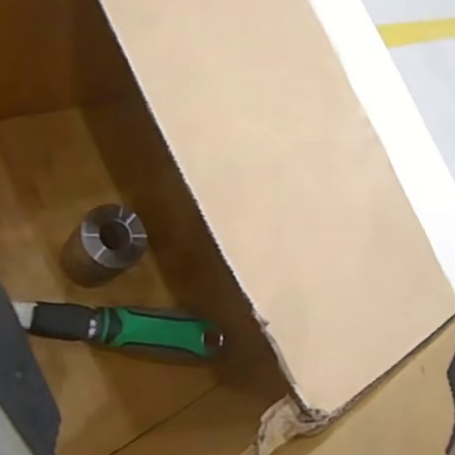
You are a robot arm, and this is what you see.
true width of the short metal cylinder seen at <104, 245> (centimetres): 3.8
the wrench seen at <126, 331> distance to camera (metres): 0.295
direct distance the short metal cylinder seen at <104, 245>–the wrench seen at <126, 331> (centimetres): 5.6
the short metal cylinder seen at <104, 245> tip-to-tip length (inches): 2.2
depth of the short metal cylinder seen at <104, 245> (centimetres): 27.4
